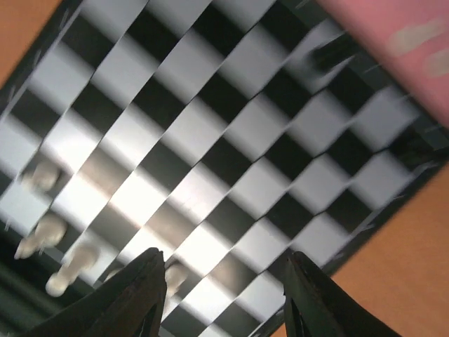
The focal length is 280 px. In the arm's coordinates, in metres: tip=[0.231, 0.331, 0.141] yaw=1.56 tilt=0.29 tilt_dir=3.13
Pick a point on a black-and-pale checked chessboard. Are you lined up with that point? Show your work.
Black-and-pale checked chessboard: at (201, 143)
Going straight down, the gripper lands at: (228, 189)
Gap right in the picture ≈ -0.019 m
Gap up in the picture ≈ 0.034 m
Picture right, in the arm's axes = (cos(yaw), sin(yaw)) = (cos(1.56), sin(1.56)) = (0.011, 1.000)
Picture up, in the arm's axes = (-sin(yaw), cos(yaw)) = (-1.000, 0.011)
Move = gap right × picture right + gap up × picture up = -0.019 × (0.011, 1.000) + 0.034 × (-1.000, 0.011) = (-0.034, -0.019) m
Target = tip + move = (0.231, 0.331) + (-0.034, -0.019) = (0.197, 0.312) m
Length of the move = √((-0.034)² + (-0.019)²) = 0.039 m
Lined up (within 0.02 m)? 0.039 ≥ 0.02, so no
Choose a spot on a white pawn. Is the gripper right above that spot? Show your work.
White pawn: at (50, 229)
Going straight down, the gripper lands at: (228, 189)
Gap right in the picture ≈ -0.132 m
Gap up in the picture ≈ -0.030 m
Picture right, in the arm's axes = (cos(yaw), sin(yaw)) = (cos(1.56), sin(1.56)) = (0.011, 1.000)
Picture up, in the arm's axes = (-sin(yaw), cos(yaw)) = (-1.000, 0.011)
Move = gap right × picture right + gap up × picture up = -0.132 × (0.011, 1.000) + (-0.030) × (-1.000, 0.011) = (0.029, -0.132) m
Target = tip + move = (0.231, 0.331) + (0.029, -0.132) = (0.260, 0.199) m
Length of the move = √(0.029² + (-0.132)²) = 0.135 m
Lined up (within 0.02 m)? 0.135 ≥ 0.02, so no
